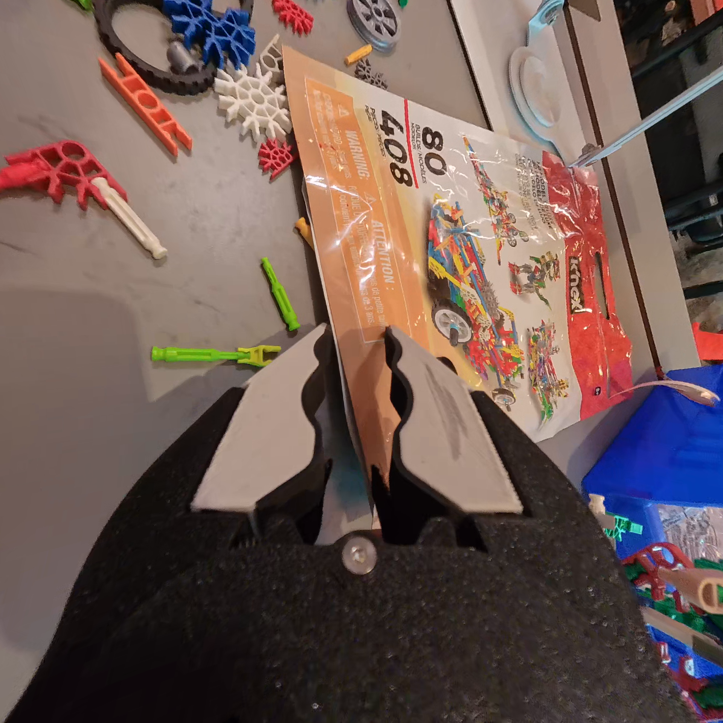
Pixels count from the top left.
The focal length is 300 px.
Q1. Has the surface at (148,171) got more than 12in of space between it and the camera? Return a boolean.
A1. False

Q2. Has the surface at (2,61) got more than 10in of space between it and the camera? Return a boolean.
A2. False

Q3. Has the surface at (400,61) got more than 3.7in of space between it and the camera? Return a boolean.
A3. True

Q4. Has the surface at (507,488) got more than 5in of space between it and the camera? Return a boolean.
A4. False

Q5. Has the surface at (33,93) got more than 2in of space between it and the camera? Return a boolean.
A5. True

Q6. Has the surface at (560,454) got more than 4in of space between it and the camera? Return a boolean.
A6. True

